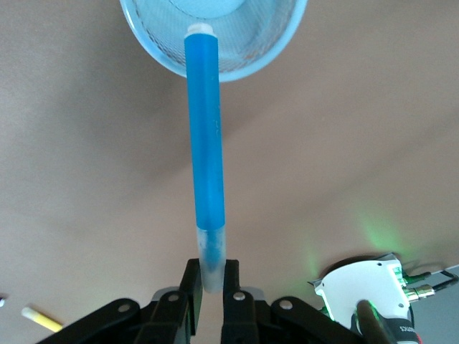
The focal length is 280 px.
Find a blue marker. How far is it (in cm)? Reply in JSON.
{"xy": [204, 137], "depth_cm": 12.1}
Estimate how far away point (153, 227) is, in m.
0.419
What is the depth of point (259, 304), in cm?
11.8
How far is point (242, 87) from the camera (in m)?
0.271
